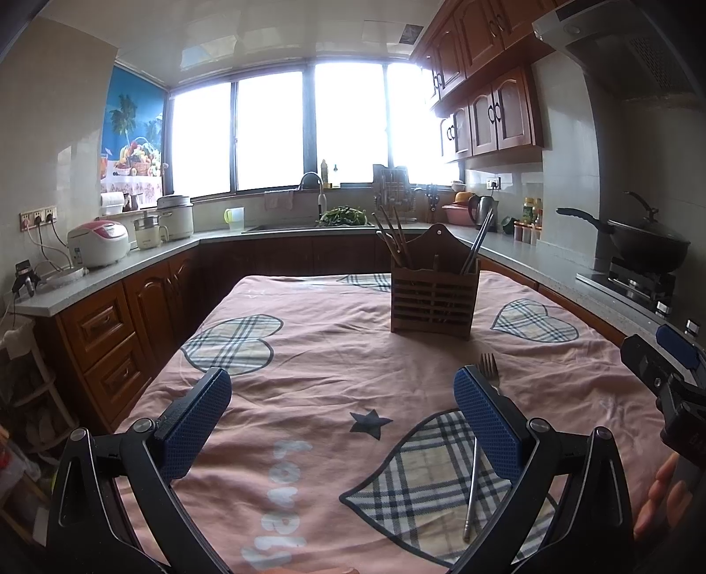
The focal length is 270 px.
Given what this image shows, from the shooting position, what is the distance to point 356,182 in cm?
207.3

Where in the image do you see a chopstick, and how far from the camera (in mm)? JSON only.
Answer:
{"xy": [472, 490], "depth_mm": 166}

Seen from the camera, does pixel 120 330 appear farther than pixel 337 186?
No

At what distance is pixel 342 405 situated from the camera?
0.289m

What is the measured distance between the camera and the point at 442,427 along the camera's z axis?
9.71 inches

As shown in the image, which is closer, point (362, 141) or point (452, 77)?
point (452, 77)

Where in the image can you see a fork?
(488, 369)

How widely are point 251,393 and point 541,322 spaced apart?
1.746 ft

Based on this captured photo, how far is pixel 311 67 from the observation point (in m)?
1.748

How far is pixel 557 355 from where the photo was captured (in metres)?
0.332

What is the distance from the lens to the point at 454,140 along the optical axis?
156.0cm

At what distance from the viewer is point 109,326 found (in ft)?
2.427

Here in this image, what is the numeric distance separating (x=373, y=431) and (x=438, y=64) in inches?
80.50

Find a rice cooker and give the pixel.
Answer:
[99, 243]

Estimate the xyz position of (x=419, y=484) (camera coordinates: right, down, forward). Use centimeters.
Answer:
(6.9, 16.9, 18.6)

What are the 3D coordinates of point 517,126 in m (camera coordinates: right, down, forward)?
(0.820, -0.752, 0.885)

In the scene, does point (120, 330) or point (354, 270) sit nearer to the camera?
point (120, 330)

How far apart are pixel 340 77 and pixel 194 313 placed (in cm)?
216.8

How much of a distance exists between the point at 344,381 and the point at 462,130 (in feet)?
5.870

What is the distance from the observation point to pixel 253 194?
193.7 cm
